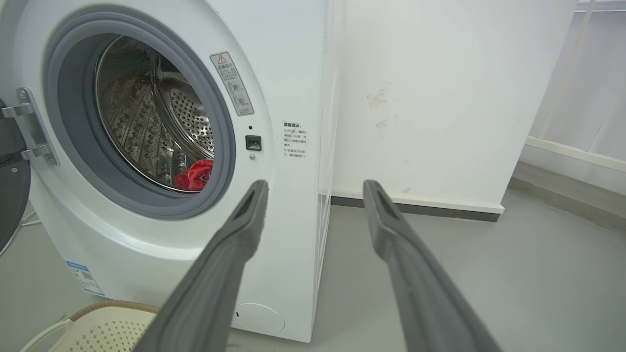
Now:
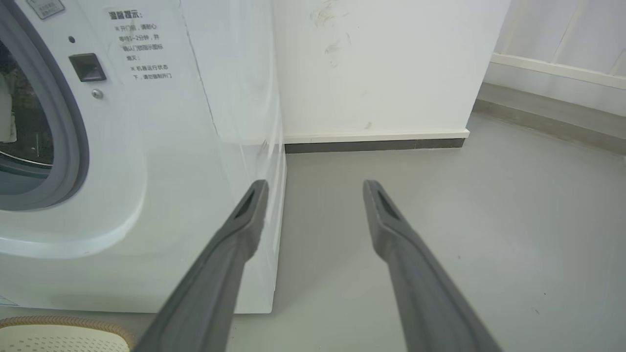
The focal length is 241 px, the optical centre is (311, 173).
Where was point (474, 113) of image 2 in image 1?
[511, 191]
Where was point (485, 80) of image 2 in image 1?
[522, 160]
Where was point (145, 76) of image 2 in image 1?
[290, 154]
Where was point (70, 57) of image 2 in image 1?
[246, 136]
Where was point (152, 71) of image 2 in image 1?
[295, 153]
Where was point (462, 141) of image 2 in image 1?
[497, 216]
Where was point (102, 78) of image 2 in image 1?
[259, 149]
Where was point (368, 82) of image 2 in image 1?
[410, 154]
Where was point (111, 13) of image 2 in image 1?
[285, 123]
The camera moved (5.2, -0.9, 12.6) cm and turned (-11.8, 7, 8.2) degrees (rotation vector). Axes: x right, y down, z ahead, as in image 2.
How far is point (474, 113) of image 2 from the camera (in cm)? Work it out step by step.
Match in image 1: (511, 191)
Lens distortion: small
Corrected for the turn = (511, 191) rotated by (11.8, -7, -8.2) degrees = (466, 117)
Shift in x = 466 - 474 = -8 px, too small to triangulate
Depth by eye ≈ 112.2 cm
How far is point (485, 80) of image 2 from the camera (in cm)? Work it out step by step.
Match in image 1: (522, 160)
Lens distortion: too large to triangulate
Depth by eye ≈ 126.2 cm
